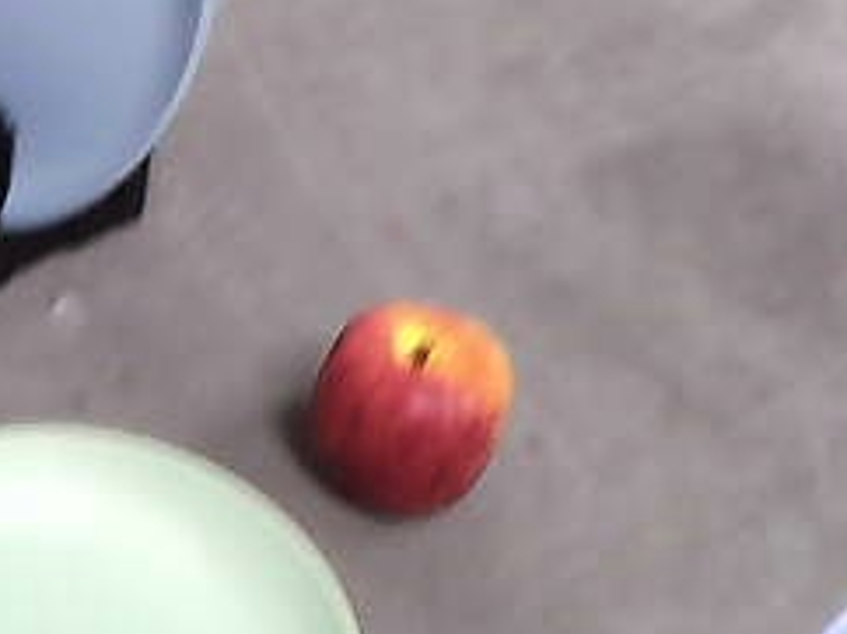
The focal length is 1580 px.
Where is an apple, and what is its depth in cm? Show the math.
Location: (411, 387)
Edges: (374, 510), (440, 310)
Apparent size = √((440 - 374)² + (510 - 310)²) = 211 px
Real size ≈ 7.7 cm
Depth = focal length · real size / apparent size = 1580 · 7.7 / 211 = 57.7 cm
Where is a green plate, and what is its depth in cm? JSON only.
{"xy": [78, 586], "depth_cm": 54.5}
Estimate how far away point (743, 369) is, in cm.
67.8
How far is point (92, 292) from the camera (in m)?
0.650
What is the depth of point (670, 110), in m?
0.794
